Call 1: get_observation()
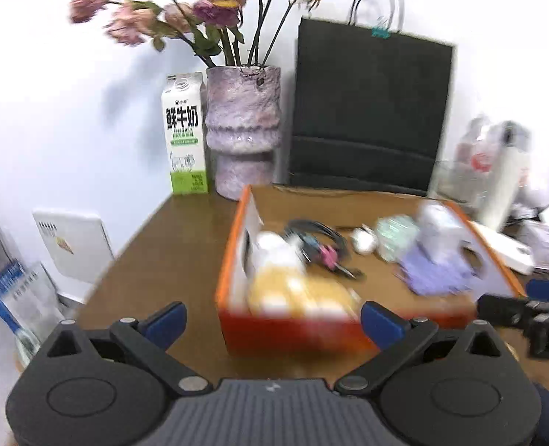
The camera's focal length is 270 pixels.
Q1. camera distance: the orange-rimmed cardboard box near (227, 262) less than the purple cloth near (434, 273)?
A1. yep

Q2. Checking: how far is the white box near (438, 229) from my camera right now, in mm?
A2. 331

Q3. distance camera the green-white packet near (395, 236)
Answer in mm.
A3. 339

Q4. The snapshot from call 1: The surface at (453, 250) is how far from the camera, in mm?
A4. 343

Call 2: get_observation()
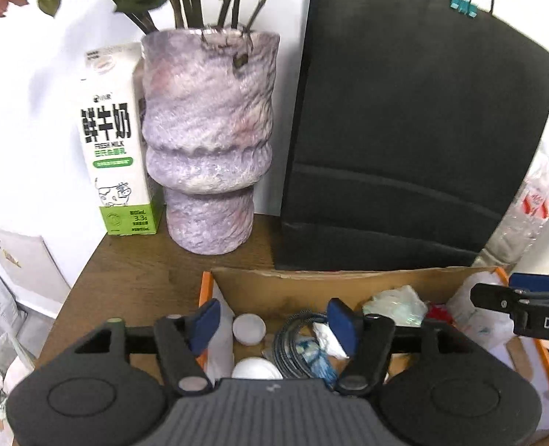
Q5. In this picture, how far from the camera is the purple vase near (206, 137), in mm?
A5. 209

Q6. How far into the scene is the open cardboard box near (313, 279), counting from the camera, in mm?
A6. 221

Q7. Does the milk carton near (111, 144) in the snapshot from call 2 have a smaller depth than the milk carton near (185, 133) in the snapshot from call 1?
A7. yep

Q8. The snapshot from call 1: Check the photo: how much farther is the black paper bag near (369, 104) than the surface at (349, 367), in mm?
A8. 154

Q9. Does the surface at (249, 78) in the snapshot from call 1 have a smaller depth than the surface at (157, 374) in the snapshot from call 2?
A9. nope

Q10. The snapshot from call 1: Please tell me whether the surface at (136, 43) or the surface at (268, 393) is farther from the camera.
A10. surface at (136, 43)

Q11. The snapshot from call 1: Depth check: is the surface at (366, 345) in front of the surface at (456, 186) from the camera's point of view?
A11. yep

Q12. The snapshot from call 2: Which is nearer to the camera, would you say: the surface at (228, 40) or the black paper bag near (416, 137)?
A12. surface at (228, 40)

